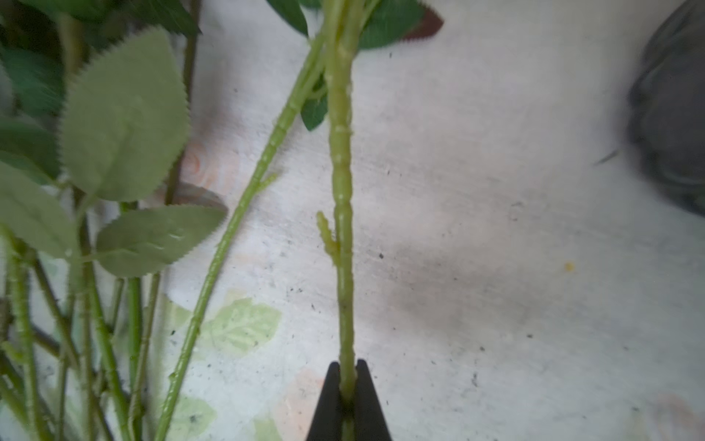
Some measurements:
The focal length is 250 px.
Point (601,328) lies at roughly 121 mm from the camera.
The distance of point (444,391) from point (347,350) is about 89 mm.
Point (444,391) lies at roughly 133 mm from the camera.
